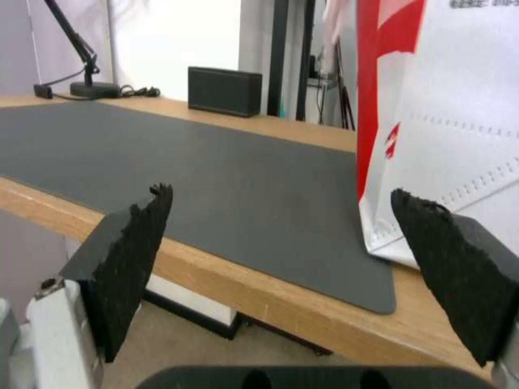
Which of these two is further from the camera: the black box at pixel [231, 92], the bag at pixel [438, 91]?
A) the black box B) the bag
Answer:
A
What's the end-to-end length of the black box at pixel [231, 92]?
A) 22.4 cm B) 14.2 cm
Answer:
A
From the black box at pixel [231, 92], how far is the bag at pixel [438, 91]?
A) 12.2 cm B) 21.2 cm C) 63.3 cm D) 36.6 cm
Answer:
C
